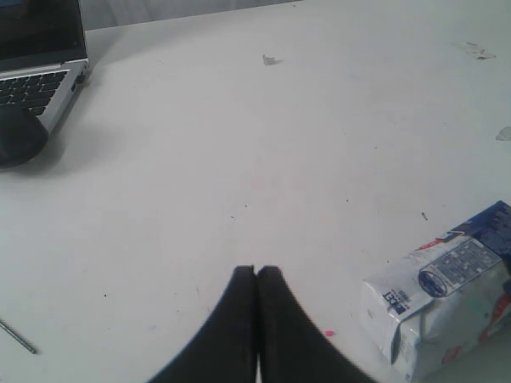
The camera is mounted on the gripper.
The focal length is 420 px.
To be level with the thin metal rod, the gripper must still advance 12.9cm.
In image space, the end effector points at the thin metal rod after moving down.
The forward distance from the fingertips along the gripper's axis to the dark mouse is 28.5cm.
Horizontally, the thin metal rod is offset from the gripper to the left.
The horizontal offset in the image from the tool tip to the dark mouse is 22.4cm left.
